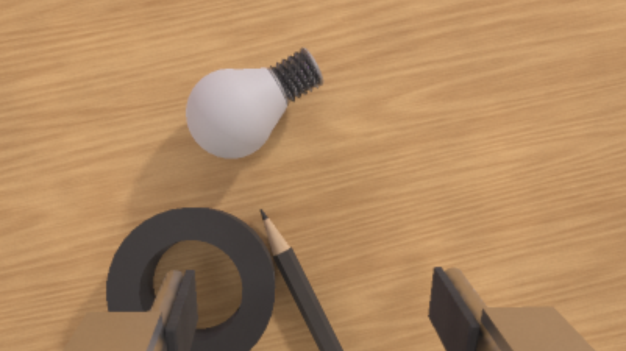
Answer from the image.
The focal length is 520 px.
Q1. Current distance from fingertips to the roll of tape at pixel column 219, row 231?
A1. 4.0 centimetres

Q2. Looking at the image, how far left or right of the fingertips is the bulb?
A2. 1.8 centimetres to the left

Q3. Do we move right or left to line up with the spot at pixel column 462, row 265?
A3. right

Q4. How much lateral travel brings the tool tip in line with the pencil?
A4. 0.1 centimetres to the left

